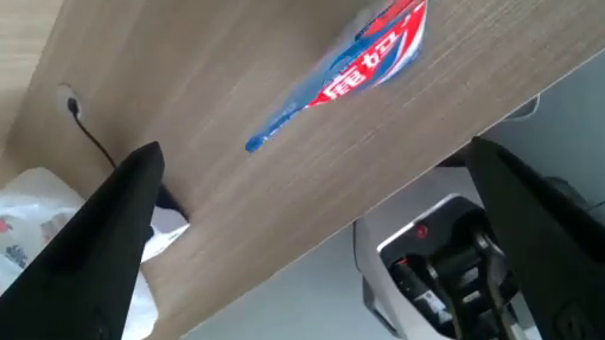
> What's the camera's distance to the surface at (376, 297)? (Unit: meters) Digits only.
1.167
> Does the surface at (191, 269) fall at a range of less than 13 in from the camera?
no
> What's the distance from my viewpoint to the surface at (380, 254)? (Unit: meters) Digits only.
1.078
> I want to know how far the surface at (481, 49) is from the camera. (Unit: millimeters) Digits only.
337
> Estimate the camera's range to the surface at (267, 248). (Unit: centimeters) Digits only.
47.7
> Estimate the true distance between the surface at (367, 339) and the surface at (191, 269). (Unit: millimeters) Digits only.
994
